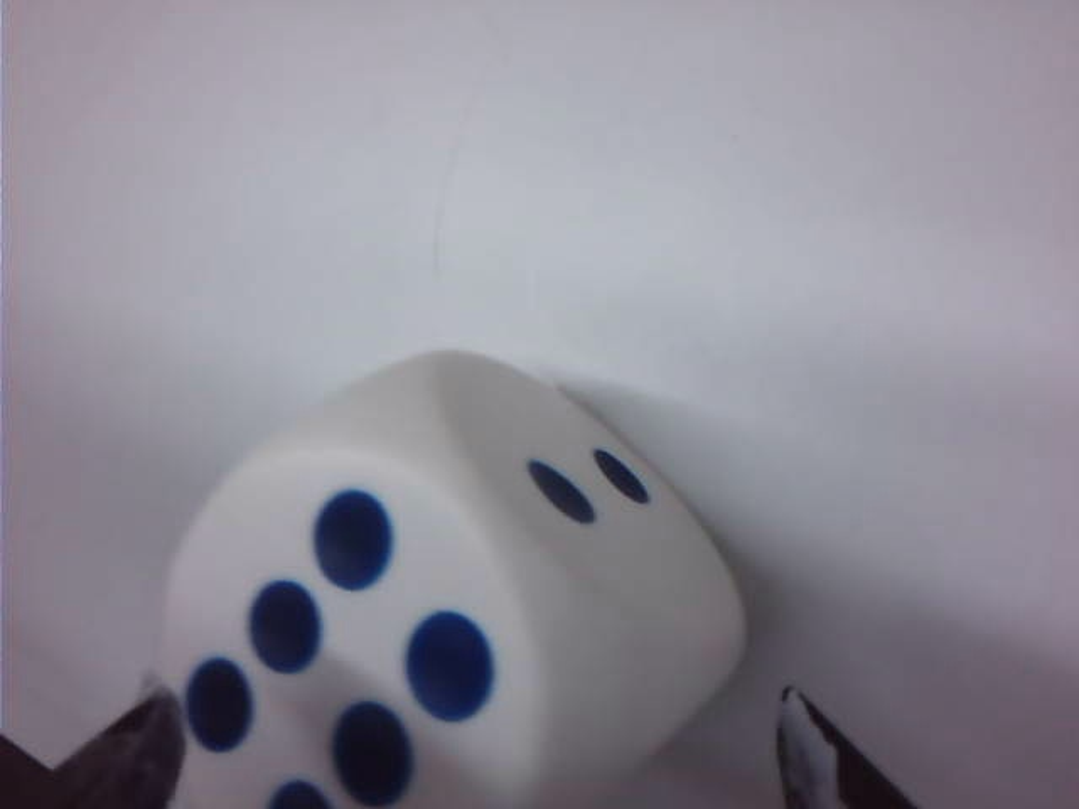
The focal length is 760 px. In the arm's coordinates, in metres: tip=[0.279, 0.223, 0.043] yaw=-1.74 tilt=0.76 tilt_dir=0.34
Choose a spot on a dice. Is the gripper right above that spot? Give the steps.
Dice: pixel (536, 658)
Where the gripper would land: (504, 686)
Offset right in the picture ≈ 0.004 m
Offset up in the picture ≈ 0.004 m
Picture right, in the arm's axes = (cos(yaw), sin(yaw)) = (cos(-1.74), sin(-1.74)) = (-0.168, -0.986)
Picture up, in the arm's axes = (-sin(yaw), cos(yaw)) = (0.986, -0.168)
Move = offset right × picture right + offset up × picture up = 0.004 × (-0.168, -0.986) + 0.004 × (0.986, -0.168) = (0.003, -0.005) m
New position = tip + move = (0.279, 0.223) + (0.003, -0.005) = (0.282, 0.218) m
Length of the move = √(0.003² + (-0.005)²) = 0.006 m
Lined up (within 0.02 m)? 0.006 < 0.02, so yes
